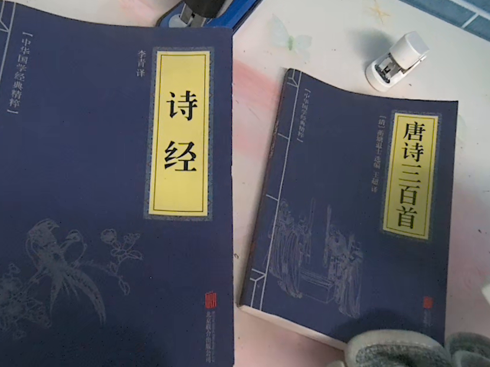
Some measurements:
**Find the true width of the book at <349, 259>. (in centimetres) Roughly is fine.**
13 centimetres

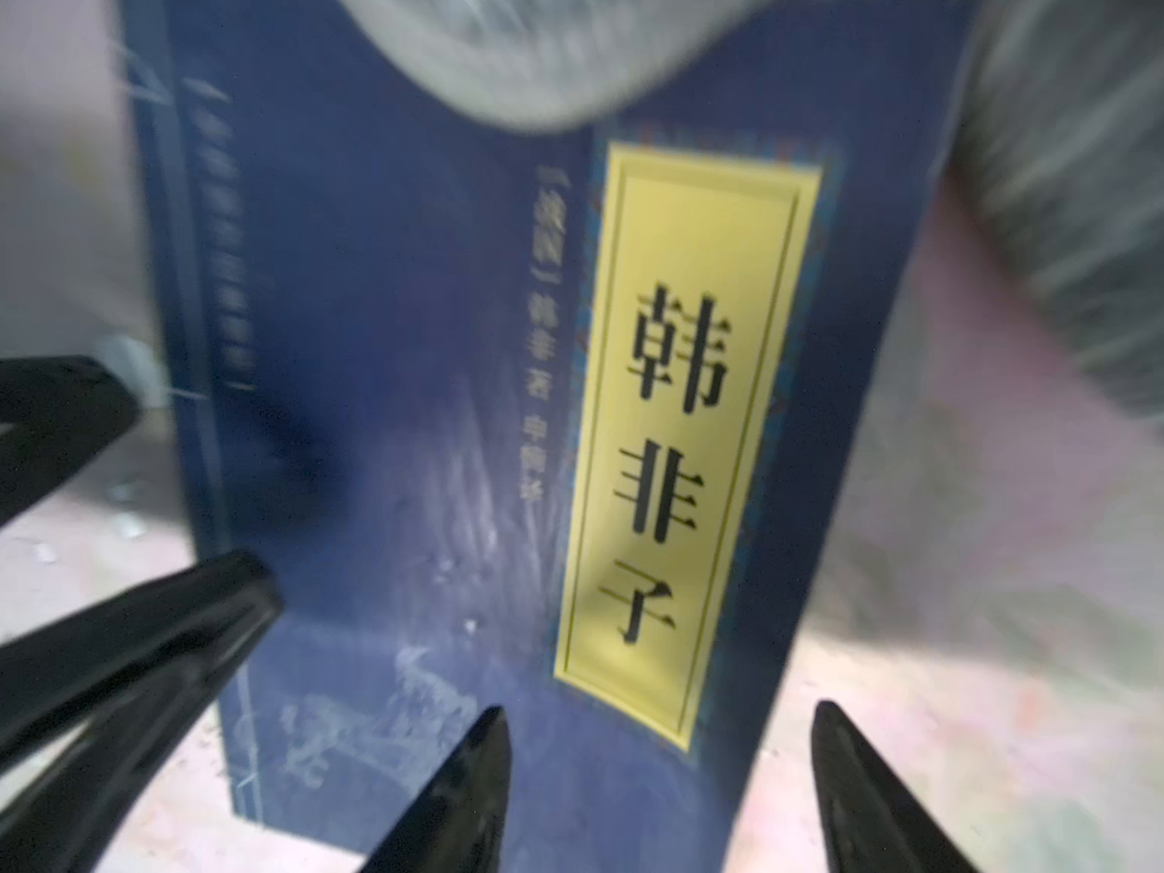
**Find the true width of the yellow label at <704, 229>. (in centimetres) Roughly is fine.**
3 centimetres

